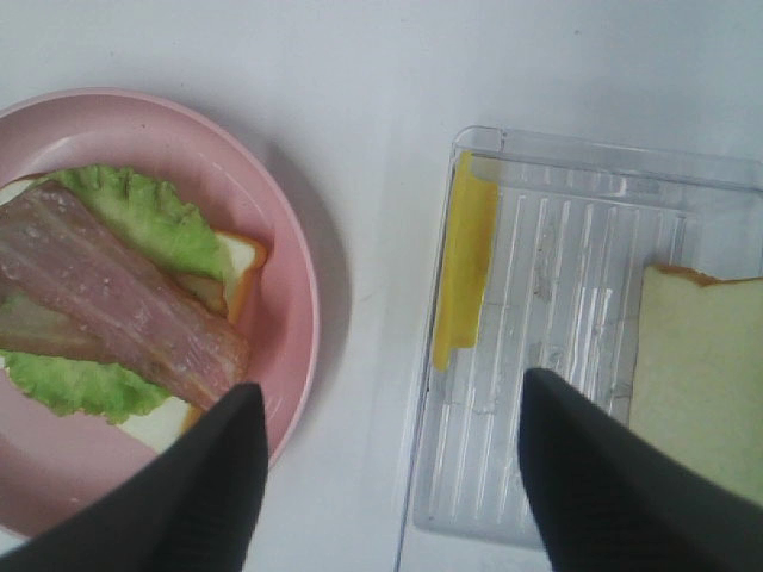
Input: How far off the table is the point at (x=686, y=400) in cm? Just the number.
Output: 4.8
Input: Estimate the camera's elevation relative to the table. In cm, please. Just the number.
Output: 29.7
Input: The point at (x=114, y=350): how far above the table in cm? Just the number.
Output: 3.1
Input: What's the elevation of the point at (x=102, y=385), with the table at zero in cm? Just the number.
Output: 2.7
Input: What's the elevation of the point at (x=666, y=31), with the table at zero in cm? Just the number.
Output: 0.0
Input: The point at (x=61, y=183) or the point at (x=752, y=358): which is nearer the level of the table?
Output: point at (x=61, y=183)
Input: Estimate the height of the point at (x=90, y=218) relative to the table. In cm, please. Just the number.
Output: 3.2
